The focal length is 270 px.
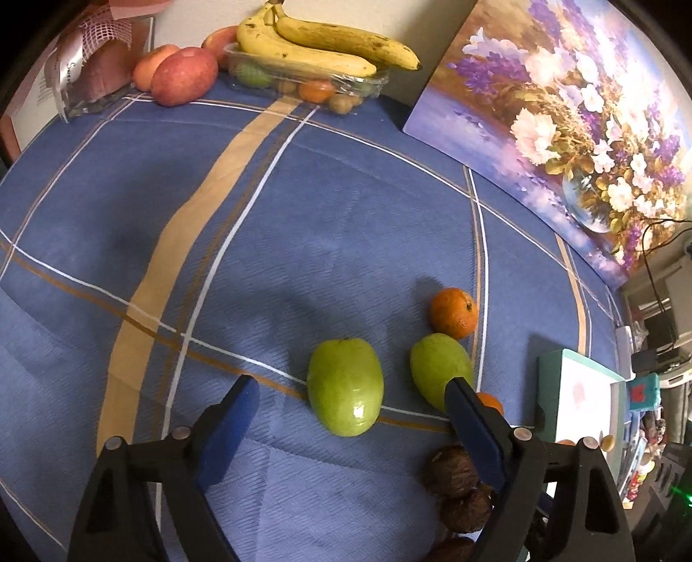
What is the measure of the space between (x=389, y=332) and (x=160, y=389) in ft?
0.47

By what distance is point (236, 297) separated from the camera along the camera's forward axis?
144 millimetres

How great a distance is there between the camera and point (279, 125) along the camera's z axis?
0.20 metres

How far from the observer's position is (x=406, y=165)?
23.5cm

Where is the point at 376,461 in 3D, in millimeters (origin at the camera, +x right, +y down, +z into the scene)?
(16, 94, 138)

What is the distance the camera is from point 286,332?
147 millimetres

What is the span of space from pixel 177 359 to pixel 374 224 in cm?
16.2

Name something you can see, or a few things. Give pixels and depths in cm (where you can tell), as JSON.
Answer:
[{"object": "flower painting", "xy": [562, 113]}, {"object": "orange", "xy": [454, 312], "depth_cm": 16.3}, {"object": "green fruit", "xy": [345, 386], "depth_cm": 11.6}]

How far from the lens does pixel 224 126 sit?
0.606 feet

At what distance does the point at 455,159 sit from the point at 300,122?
19.1 cm

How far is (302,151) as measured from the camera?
19.8cm

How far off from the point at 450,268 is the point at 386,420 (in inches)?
5.07

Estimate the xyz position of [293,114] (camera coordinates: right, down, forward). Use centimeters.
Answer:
(-5.8, -19.4, 21.6)

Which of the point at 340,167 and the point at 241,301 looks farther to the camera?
the point at 340,167

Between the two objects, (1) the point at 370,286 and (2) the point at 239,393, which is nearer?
(2) the point at 239,393

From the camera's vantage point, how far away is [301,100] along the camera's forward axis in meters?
0.23

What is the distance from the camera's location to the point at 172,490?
0.04 meters

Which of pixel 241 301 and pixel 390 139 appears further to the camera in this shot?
pixel 390 139
